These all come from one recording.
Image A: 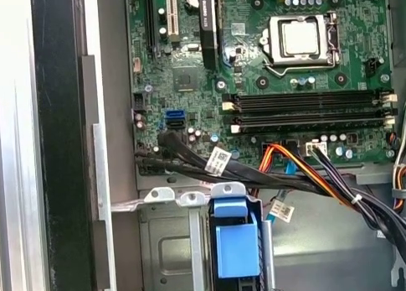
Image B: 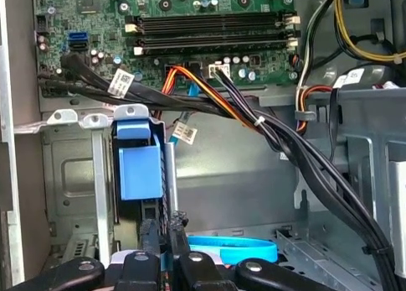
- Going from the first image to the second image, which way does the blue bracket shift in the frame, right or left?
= left
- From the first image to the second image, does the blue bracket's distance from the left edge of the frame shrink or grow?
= shrink
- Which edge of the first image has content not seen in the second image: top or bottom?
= top
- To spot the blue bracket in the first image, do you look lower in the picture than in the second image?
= yes
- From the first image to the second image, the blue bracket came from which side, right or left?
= right
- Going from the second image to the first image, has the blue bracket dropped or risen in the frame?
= dropped
